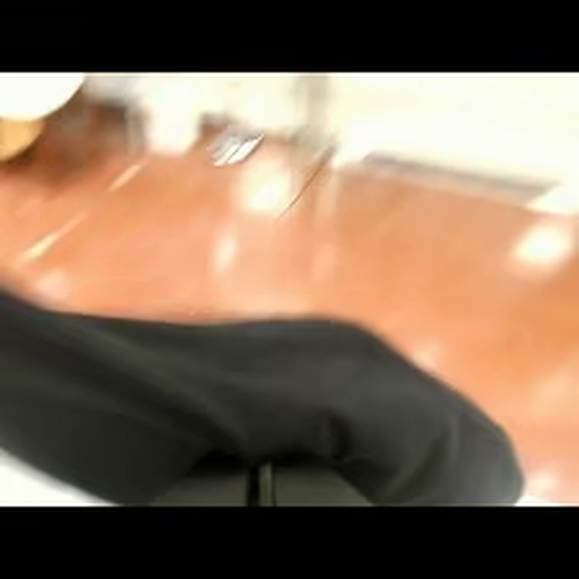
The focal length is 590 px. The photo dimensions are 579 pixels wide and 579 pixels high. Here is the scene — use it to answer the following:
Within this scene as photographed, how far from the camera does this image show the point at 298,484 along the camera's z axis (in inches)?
5.60

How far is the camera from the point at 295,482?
14.4 centimetres

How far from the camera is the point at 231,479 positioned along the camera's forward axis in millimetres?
145

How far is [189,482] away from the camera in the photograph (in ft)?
0.47
